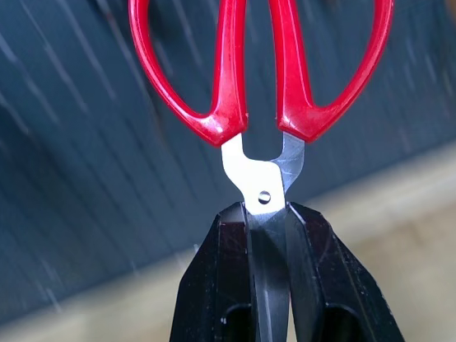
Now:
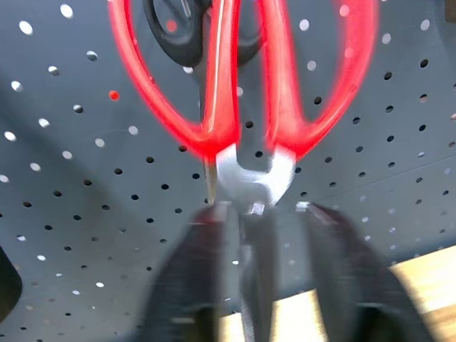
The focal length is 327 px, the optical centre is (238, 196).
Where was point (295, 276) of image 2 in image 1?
hidden
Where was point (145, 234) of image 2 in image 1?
[93, 197]
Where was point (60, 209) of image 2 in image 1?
[10, 177]
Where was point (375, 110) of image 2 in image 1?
hidden
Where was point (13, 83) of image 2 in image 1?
out of view
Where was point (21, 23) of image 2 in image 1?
out of view
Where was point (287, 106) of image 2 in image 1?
moved
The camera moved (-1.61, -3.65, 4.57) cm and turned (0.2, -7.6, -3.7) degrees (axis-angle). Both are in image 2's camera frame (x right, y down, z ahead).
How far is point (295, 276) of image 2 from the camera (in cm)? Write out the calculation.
In image 1: hidden, so can't triangulate
Depth by eye ~ 31.2 cm
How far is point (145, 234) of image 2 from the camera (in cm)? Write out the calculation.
In image 1: (93, 197)
Lens distortion: small
With the camera's turn undone = (93, 197) rotated by (-0.2, 7.6, 3.7) degrees = (142, 191)
Shift in y = 191 - 234 = -43 px
Pixels from centre = 191 - 196 = -5 px
Depth = (focal length * move down - pixels from centre * move ahead) / shift = (327 * (-3.65) - (-5) * 4.57) / (-43) = (-1193.55 - (-22.85)) / (-43) = -1170.7 / (-43) = 27.2 cm
